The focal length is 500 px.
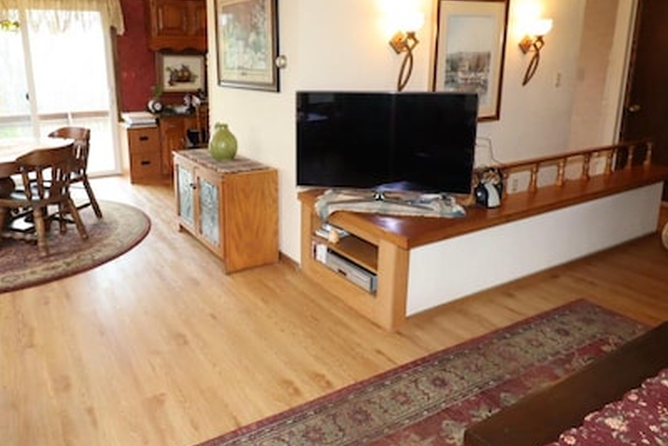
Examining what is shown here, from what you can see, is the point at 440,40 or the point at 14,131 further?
the point at 14,131

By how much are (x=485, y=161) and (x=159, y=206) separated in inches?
124

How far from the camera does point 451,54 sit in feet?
12.4

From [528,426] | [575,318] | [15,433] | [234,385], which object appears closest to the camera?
[528,426]

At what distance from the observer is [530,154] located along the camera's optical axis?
4657mm

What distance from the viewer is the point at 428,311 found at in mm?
3065

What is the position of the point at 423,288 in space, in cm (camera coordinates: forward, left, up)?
(298, -49, -36)

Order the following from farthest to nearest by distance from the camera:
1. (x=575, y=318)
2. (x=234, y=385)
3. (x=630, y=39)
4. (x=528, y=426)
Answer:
1. (x=630, y=39)
2. (x=575, y=318)
3. (x=234, y=385)
4. (x=528, y=426)

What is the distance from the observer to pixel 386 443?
206 cm

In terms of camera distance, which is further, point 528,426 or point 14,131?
point 14,131

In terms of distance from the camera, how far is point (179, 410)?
7.20 ft

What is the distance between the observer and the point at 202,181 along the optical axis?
143 inches

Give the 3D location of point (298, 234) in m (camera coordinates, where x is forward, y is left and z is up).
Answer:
(3.53, 0.27, -0.07)

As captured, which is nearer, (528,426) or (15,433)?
(528,426)

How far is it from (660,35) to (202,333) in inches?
199

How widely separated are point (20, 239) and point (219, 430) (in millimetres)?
2805

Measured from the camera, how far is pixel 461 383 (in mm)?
2459

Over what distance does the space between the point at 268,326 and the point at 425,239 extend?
39.6 inches

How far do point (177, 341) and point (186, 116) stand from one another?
3.87 m

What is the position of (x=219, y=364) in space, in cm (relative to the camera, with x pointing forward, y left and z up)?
(252, 58, -71)

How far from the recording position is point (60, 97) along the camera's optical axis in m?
5.60

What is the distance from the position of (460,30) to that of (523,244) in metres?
1.62

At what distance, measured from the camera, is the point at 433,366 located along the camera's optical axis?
257 cm
